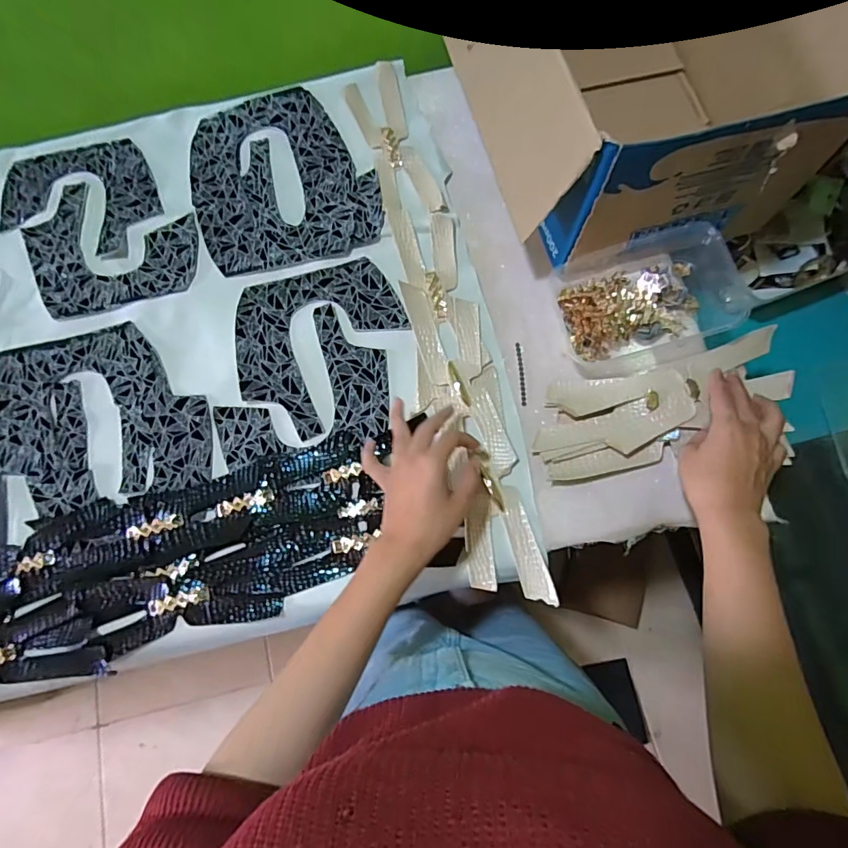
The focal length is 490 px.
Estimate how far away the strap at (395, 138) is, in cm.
59.6
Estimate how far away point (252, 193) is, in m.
0.581
